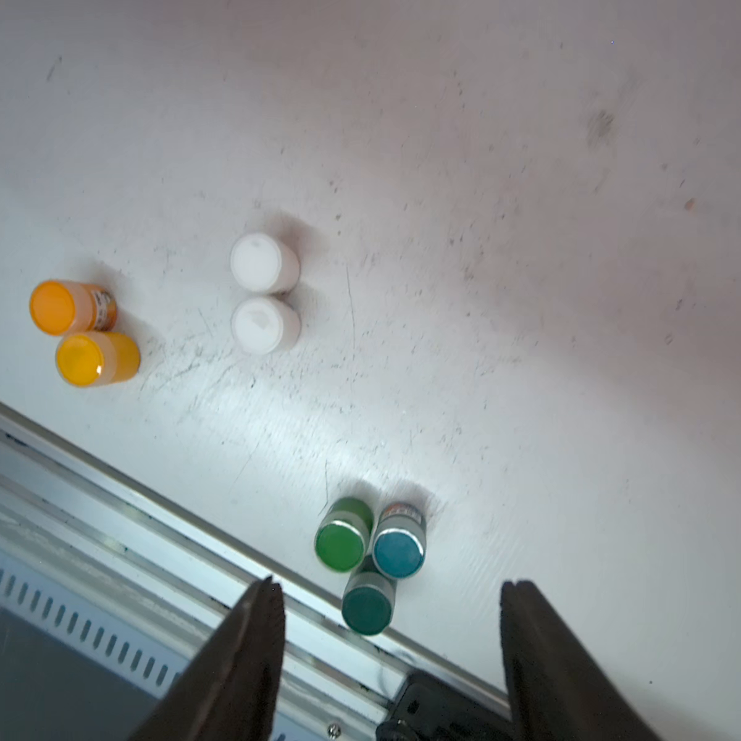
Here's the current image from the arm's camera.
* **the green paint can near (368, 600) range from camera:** 10.2 inches
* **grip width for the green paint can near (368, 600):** 1.2 inches
